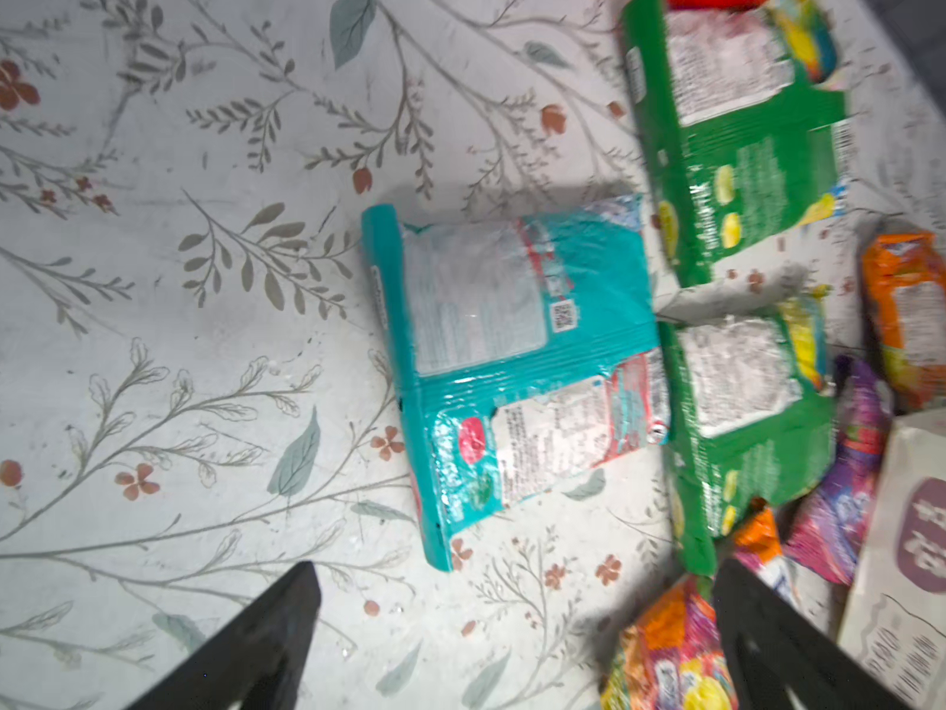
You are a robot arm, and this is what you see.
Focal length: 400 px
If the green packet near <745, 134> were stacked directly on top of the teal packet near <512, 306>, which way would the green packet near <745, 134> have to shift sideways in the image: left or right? left
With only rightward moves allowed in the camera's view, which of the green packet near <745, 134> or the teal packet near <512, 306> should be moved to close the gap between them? the teal packet
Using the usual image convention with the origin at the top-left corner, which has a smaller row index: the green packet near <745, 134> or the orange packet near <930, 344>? the green packet
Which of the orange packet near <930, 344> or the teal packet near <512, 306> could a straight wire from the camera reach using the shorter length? the teal packet
